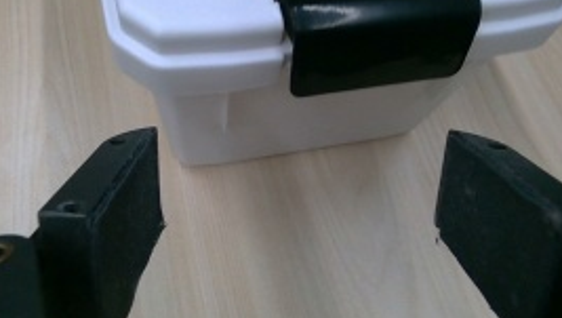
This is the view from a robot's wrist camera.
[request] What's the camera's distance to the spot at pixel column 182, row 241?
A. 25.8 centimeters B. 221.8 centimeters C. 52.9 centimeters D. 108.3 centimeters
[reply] A
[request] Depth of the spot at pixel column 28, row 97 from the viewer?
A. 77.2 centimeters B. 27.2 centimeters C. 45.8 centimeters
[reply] B
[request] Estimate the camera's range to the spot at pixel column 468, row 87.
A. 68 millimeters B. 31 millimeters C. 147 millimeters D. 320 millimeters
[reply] D
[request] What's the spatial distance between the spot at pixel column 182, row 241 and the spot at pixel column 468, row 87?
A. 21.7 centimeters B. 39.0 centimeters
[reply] A
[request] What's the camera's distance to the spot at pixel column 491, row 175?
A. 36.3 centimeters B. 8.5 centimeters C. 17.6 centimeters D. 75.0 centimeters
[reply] B
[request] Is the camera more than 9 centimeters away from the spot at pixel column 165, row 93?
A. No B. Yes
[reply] B
